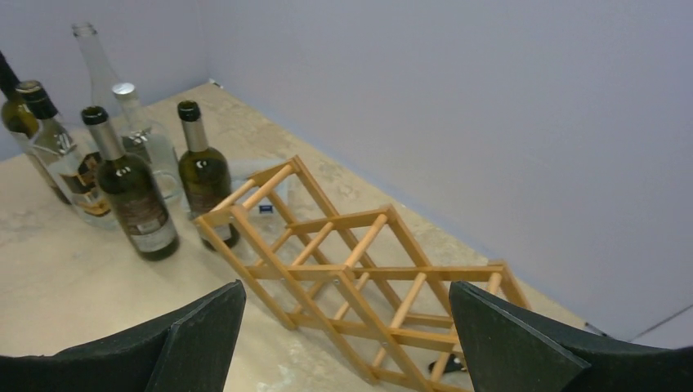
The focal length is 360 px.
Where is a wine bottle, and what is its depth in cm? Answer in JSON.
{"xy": [64, 146], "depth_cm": 53.3}
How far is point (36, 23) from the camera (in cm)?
69.4
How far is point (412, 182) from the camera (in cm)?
75.4
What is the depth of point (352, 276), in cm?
39.0
